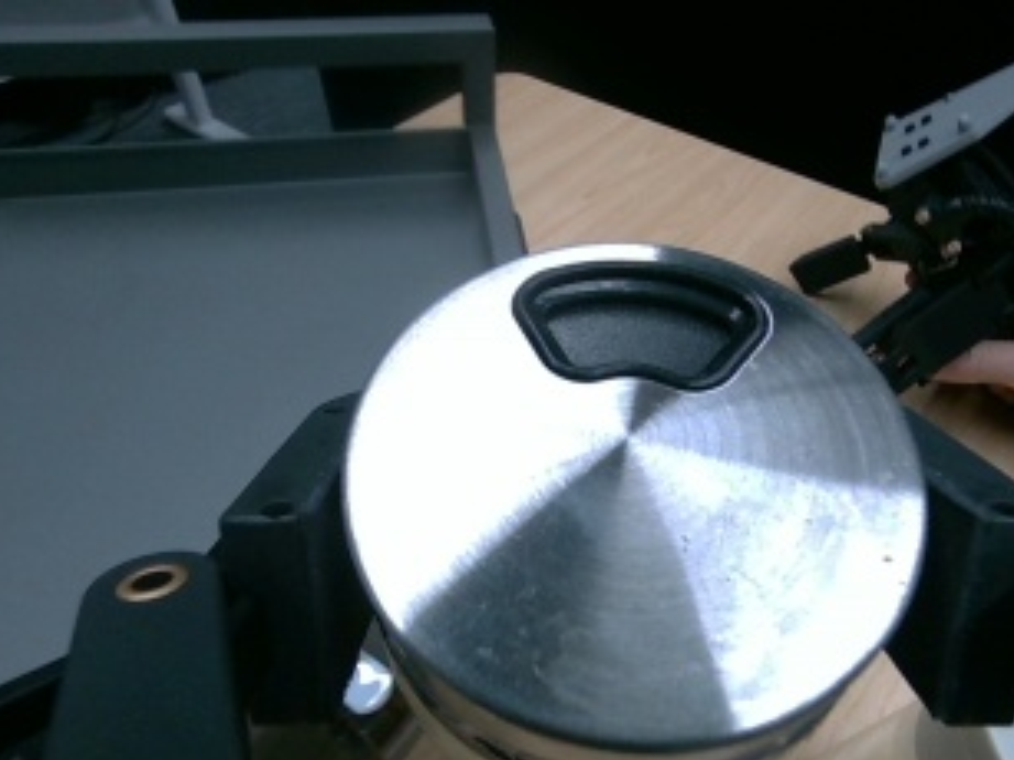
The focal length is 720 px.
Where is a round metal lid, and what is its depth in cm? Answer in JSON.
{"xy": [635, 527], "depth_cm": 7.1}
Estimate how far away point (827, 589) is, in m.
0.068
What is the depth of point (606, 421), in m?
0.078
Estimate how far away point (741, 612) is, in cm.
6.7
